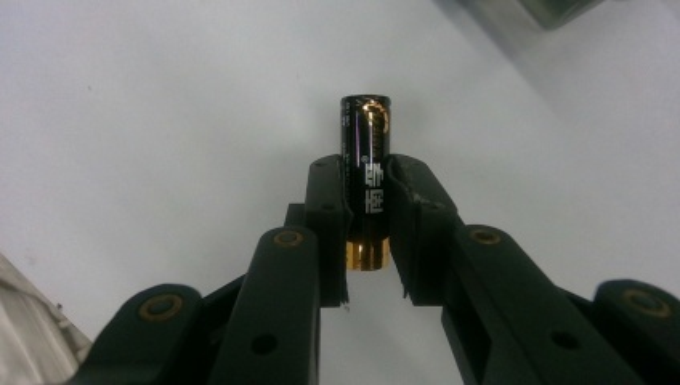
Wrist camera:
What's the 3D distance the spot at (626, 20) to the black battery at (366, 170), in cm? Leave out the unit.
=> 10.2
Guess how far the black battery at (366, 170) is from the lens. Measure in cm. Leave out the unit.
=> 8.6
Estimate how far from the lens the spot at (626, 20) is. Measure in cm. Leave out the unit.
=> 11.1
